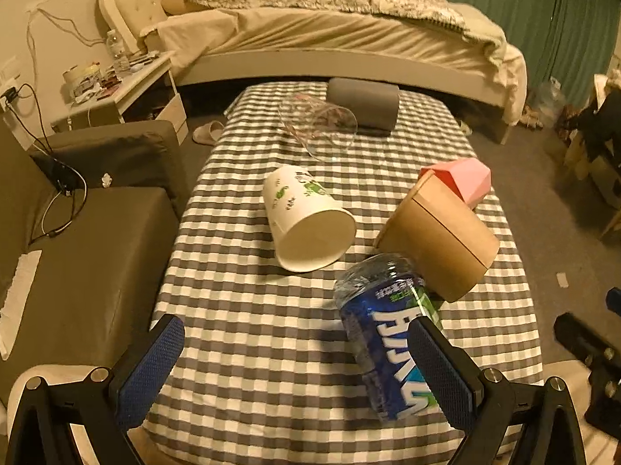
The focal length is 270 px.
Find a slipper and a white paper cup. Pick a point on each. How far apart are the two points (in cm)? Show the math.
Slipper: pixel (208, 134), depth ≈ 117.6 cm
White paper cup: pixel (313, 230), depth ≈ 21.2 cm
Gap in the image plane ≈ 65.4 cm
Depth gap = 117.6 - 21.2 = 96.4 cm
Distance = √(gap in the image plane² + depth gap²) = √(65.4² + 96.4²) = 116.5 cm
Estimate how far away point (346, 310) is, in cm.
17.9
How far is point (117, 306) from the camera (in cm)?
45.0
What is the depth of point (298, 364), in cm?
20.0
